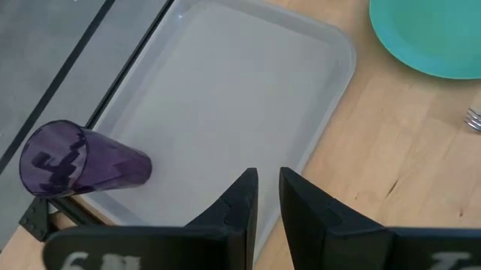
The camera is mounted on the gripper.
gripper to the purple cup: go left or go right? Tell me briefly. It's left for the purple cup.
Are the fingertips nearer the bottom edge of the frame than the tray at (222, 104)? Yes.
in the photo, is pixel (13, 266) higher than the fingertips No.
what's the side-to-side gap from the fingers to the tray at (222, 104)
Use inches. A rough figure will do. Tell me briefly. About 2 in left, I think.
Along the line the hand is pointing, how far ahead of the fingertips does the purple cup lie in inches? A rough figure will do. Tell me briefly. 7 in or so.
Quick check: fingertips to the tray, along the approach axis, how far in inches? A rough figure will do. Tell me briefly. 13 in or so.
